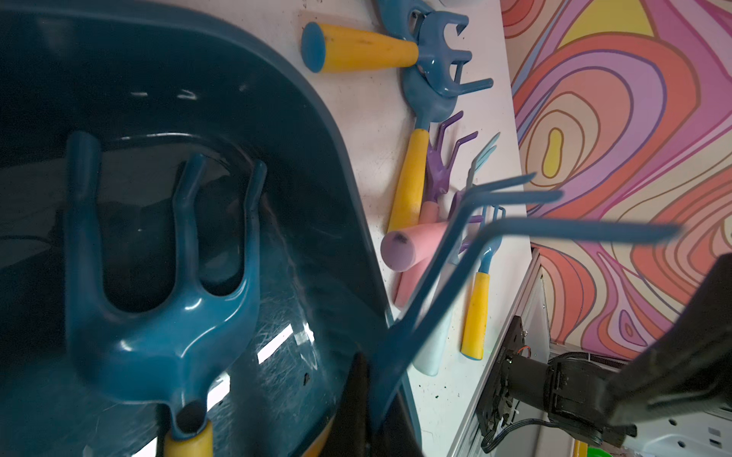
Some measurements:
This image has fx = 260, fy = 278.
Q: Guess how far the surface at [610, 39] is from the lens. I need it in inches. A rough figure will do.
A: 16 inches
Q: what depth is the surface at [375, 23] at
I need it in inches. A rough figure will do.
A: 8 inches
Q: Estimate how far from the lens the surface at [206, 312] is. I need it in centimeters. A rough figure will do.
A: 11 centimeters
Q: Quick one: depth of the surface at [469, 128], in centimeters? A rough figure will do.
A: 33 centimeters
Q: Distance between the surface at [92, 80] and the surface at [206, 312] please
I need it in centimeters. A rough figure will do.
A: 9 centimeters
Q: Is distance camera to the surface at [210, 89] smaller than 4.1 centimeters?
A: nope
